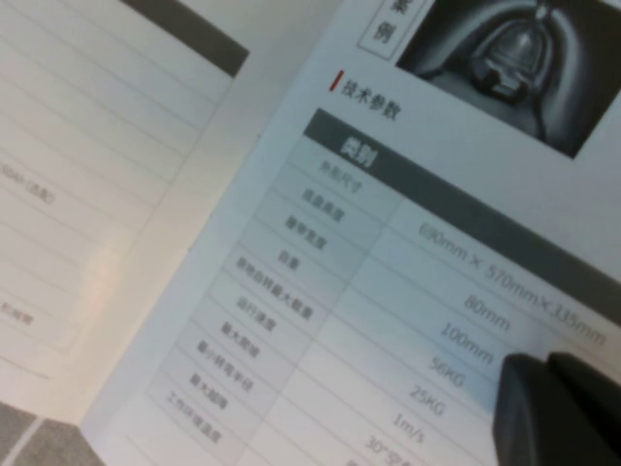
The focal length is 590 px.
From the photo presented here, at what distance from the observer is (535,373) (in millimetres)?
107

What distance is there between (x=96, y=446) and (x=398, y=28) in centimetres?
12.6

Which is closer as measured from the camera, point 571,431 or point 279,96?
point 571,431

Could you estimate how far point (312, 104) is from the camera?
5.40 inches

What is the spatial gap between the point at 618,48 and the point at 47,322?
0.483 feet

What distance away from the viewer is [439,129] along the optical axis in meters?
0.125

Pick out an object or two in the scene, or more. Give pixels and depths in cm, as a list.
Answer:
- book [320,292]: 13.1 cm

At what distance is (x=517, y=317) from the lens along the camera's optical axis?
0.116 metres

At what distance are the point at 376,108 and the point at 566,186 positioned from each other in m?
0.043

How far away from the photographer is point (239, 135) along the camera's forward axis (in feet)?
0.476

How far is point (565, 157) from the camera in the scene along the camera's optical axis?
0.115 metres

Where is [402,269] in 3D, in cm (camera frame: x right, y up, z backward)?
(2.0, -0.5, -12.4)

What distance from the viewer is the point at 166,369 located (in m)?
0.144

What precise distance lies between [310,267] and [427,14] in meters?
0.061

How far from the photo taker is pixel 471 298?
0.119 m

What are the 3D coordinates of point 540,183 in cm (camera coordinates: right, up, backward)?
(4.6, 1.2, -11.6)

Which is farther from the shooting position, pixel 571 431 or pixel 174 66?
pixel 174 66
